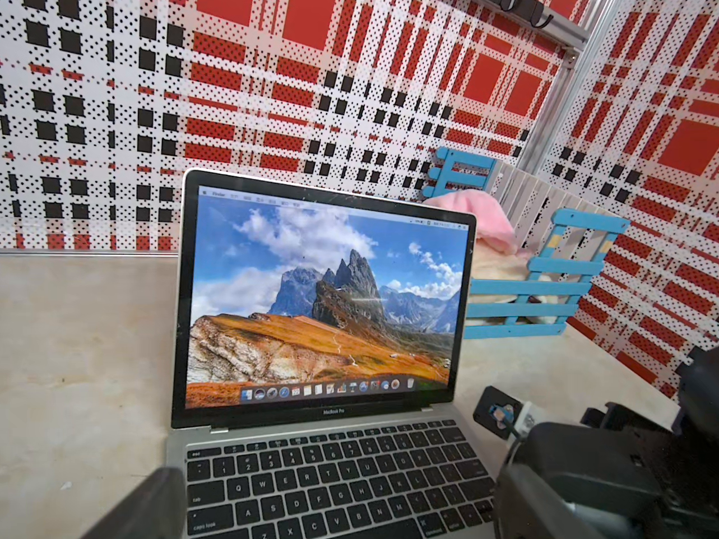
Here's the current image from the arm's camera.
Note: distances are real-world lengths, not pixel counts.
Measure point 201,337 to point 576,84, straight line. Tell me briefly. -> From point 201,337 to point 576,84 it is 84.0cm.
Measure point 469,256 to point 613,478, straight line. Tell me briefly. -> From point 469,256 to point 613,478 it is 25.9cm.
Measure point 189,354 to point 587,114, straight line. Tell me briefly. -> From point 189,354 to point 587,114 it is 84.3cm.
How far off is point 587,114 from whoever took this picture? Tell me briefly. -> Point 587,114 has a depth from the camera of 78.8cm.
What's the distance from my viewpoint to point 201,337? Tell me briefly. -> Point 201,337 sits 30.5cm from the camera.
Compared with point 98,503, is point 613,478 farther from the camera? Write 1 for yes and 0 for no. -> 0
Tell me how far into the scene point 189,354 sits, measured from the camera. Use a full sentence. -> From where the picture was taken, point 189,354 is about 30.2cm away.
